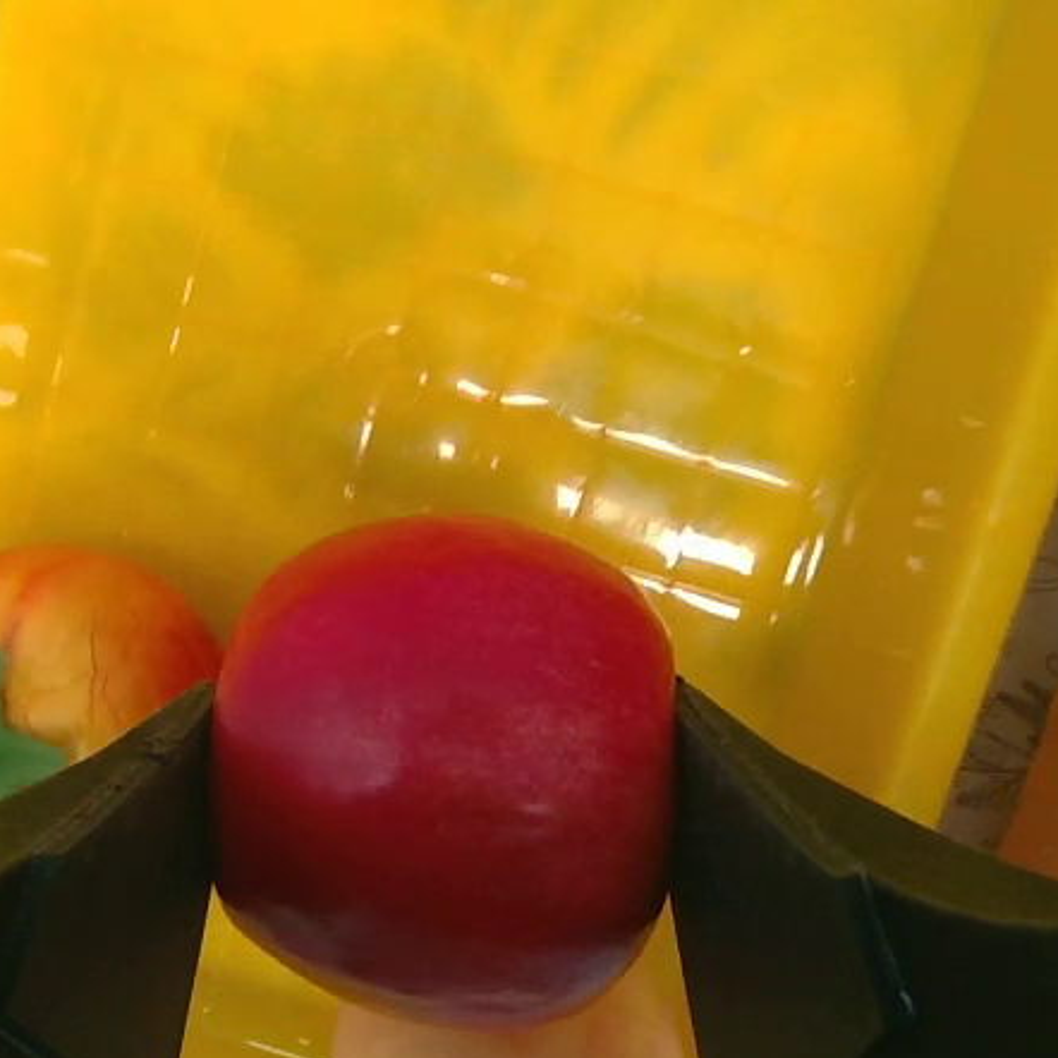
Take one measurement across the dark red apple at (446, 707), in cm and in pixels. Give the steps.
True size ≈ 6.6 cm
Endpoints: (434, 1017), (454, 519)
Apparent size = √((454 - 434)² + (1017 - 519)²) = 498 px
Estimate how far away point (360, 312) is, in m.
0.218
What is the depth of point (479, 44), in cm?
21.1
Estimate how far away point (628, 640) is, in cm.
12.6
